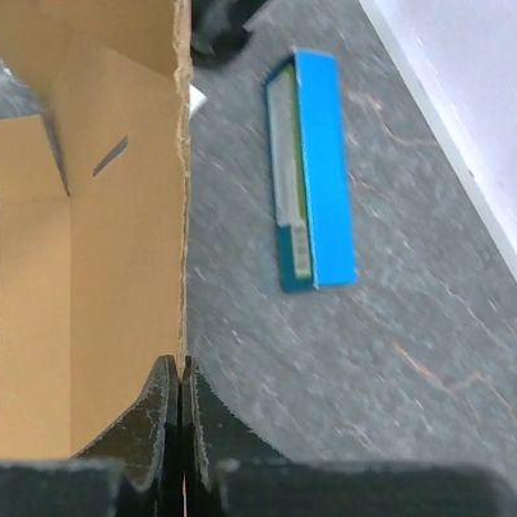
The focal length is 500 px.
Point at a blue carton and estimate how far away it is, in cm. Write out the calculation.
Location: (312, 198)
Endpoints: (297, 50), (319, 286)
Size in pixels = sqrt((319 - 297)^2 + (286 - 50)^2) = 237 px
True size: about 18.5 cm
Distance = focal length * true size / size in pixels = 500 * 18.5 / 237 = 39.0 cm
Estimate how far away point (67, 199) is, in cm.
34.1
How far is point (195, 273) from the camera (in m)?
0.41
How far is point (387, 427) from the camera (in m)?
0.46
